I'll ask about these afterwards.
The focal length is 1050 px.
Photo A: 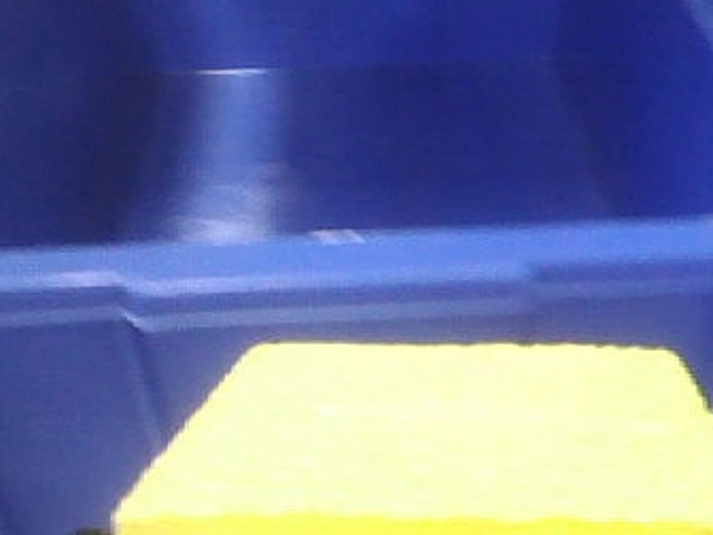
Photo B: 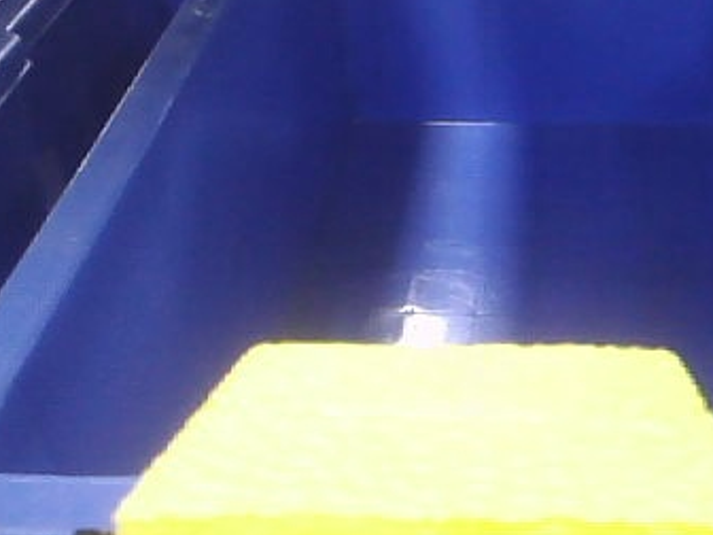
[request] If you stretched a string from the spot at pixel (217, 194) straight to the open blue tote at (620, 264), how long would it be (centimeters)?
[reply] The distance from the spot at pixel (217, 194) to the open blue tote at (620, 264) is 23.0 cm.
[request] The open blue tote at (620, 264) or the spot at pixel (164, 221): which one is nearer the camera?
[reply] Of the open blue tote at (620, 264) and the spot at pixel (164, 221), nearest the camera position is the spot at pixel (164, 221).
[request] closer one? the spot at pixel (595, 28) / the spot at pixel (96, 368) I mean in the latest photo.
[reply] Between the spot at pixel (595, 28) and the spot at pixel (96, 368), the one that comes first in depth is the spot at pixel (96, 368).
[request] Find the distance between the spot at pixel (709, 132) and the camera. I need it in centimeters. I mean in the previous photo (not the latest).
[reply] The distance from the camera to the spot at pixel (709, 132) comes out to 43.8 cm.
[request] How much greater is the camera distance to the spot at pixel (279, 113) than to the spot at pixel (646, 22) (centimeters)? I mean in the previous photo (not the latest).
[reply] The additional distance from the camera to the spot at pixel (279, 113), beyond the spot at pixel (646, 22), is 19.5 cm.
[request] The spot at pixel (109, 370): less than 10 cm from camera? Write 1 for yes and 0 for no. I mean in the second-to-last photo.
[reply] 0
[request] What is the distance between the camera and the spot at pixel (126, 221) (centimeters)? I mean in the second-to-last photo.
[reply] The spot at pixel (126, 221) is at a depth of 62.7 cm.
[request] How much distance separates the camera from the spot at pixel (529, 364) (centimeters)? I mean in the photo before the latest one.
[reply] The camera is separated from the spot at pixel (529, 364) by 10.5 cm.
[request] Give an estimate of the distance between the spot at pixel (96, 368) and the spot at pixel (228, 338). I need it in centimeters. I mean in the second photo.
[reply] Taking depth into account, the spot at pixel (96, 368) and the spot at pixel (228, 338) are 11.8 cm apart.
